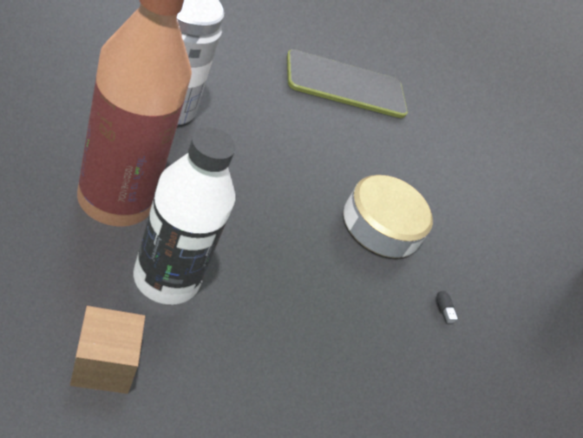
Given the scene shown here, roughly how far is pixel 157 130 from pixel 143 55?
2.48 inches

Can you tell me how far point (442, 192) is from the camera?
766 millimetres

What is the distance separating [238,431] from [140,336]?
101 mm

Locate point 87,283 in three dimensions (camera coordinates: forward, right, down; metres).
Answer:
(0.534, -0.161, 0.051)

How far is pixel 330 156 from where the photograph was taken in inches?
29.10

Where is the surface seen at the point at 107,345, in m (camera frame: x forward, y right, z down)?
(0.461, -0.125, 0.086)

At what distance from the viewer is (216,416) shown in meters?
0.50

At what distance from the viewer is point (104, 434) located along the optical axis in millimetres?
462

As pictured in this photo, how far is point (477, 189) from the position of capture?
2.599 ft

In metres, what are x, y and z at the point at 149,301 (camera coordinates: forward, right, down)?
(0.543, -0.113, 0.065)

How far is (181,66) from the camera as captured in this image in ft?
1.60

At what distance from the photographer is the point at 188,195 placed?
1.528 feet

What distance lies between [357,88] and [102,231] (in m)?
0.39

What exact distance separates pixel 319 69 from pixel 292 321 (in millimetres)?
368

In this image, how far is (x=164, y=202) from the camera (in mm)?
475

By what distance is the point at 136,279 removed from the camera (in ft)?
1.79

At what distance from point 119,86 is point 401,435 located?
343 millimetres

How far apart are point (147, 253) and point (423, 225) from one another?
0.918ft
